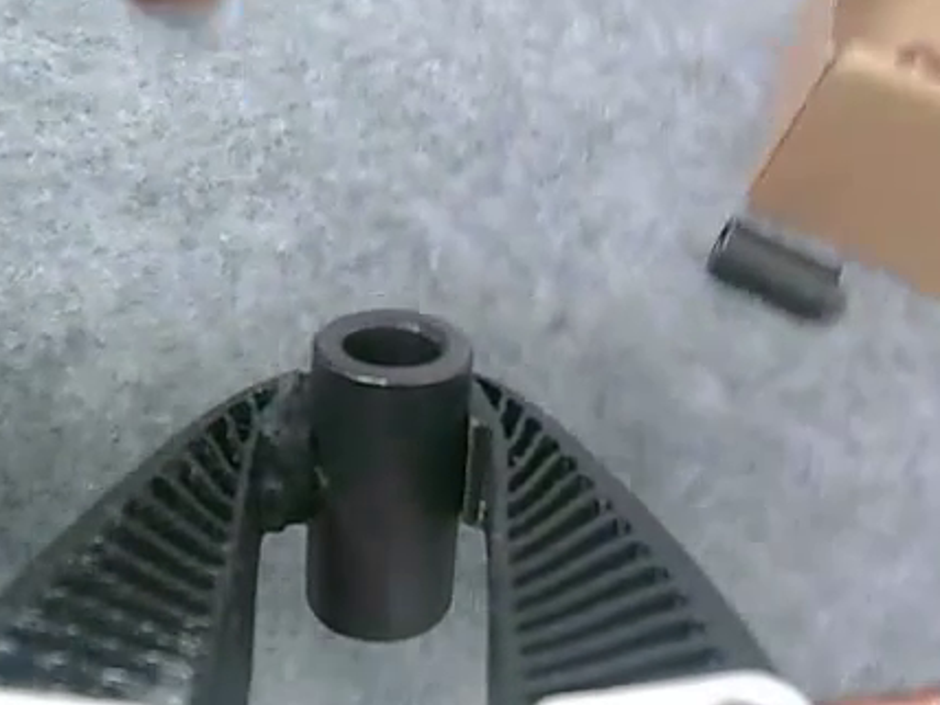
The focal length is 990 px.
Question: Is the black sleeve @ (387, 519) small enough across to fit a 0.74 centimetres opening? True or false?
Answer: false

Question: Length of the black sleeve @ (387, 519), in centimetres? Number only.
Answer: 4.3

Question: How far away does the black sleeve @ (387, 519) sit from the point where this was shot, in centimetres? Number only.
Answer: 12.0

